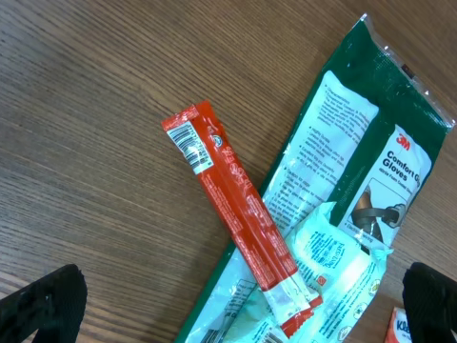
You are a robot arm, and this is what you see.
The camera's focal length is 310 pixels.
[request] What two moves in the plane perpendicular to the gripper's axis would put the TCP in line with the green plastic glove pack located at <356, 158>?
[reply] right: 8.2 centimetres; down: 2.0 centimetres
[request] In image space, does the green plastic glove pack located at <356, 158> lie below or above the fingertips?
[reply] above
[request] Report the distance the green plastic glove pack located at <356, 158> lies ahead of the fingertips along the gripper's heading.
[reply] roughly 14.1 centimetres
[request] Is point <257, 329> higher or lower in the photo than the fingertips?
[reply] lower
